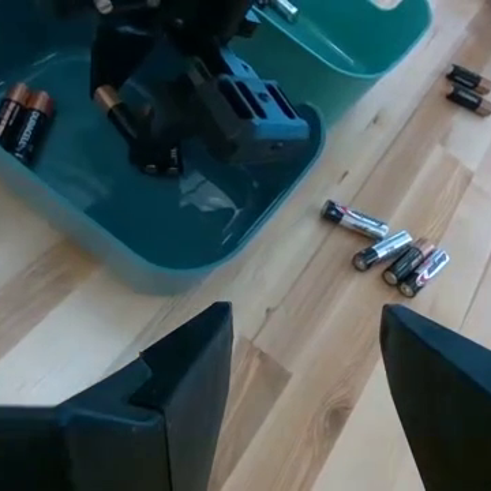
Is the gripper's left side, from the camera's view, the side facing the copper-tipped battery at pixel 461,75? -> no
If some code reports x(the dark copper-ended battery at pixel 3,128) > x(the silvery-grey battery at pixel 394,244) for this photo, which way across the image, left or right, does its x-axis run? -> left
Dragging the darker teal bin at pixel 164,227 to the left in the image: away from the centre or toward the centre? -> away from the centre
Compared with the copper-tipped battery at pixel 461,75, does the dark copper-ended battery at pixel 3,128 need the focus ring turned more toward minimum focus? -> yes
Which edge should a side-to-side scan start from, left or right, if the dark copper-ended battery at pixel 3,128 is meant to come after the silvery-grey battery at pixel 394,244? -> right
